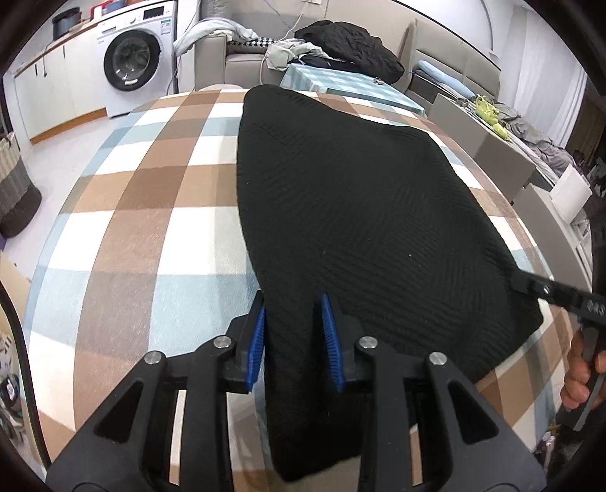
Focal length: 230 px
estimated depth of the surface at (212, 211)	190 mm
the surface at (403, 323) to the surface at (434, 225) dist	118 mm
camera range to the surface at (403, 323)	132 mm
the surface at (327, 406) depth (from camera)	92 mm
